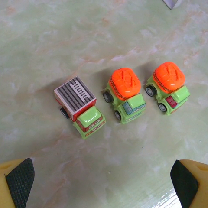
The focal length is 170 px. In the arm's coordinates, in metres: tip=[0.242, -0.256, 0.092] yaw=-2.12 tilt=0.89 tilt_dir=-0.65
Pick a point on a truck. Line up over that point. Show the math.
Truck: pixel (80, 106)
Where the gripper would land: (92, 163)
Gap right in the image ≈ -0.015 m
Gap up in the image ≈ 0.045 m
Image right, in the arm's axes = (cos(yaw), sin(yaw)) = (cos(-2.12), sin(-2.12)) = (-0.522, -0.853)
Image up, in the arm's axes = (-sin(yaw), cos(yaw)) = (0.853, -0.522)
Move = gap right · image right + gap up · image up = -0.015 · (-0.522, -0.853) + 0.045 · (0.853, -0.522) = (0.046, -0.011) m
Goal = tip + move = (0.242, -0.256) + (0.046, -0.011) = (0.288, -0.267) m
Distance to move = √(0.046² + (-0.011)²) = 0.047 m
Lined up before the move (within 0.02 m)? 0.047 ≥ 0.02, so no
